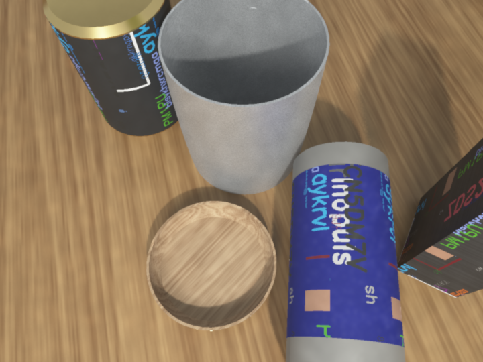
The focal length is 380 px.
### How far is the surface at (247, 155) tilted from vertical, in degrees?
Roughly 1°

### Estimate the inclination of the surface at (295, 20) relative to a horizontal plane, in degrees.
Roughly 90°

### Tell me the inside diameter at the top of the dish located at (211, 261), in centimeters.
Roughly 8 centimetres

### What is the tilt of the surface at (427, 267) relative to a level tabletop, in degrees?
Roughly 90°

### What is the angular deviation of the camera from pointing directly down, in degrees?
Roughly 26°

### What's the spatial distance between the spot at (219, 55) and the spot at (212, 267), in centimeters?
Roughly 15 centimetres

